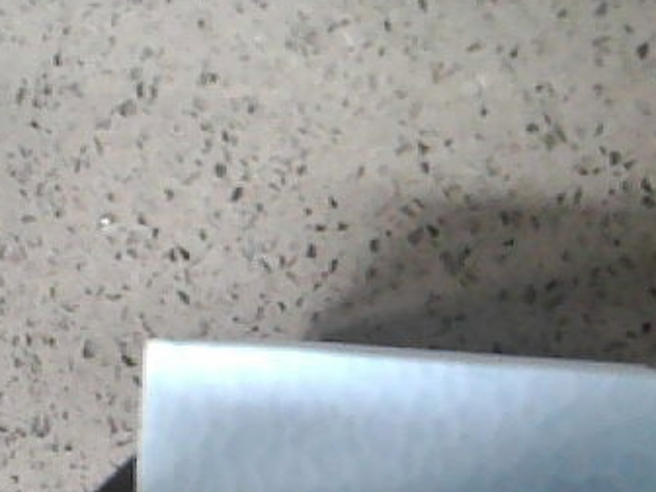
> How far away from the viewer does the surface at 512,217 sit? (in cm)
Approximately 15.8 centimetres.
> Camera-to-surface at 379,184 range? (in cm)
Approximately 16.4 centimetres.
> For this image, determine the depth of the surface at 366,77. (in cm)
Approximately 16.5 centimetres.
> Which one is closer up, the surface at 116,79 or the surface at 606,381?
The surface at 606,381.
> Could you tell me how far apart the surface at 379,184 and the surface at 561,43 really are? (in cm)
Approximately 3.8 centimetres.
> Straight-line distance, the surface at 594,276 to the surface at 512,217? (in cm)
Approximately 1.7 centimetres.
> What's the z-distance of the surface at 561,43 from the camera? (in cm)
Approximately 15.7 centimetres.
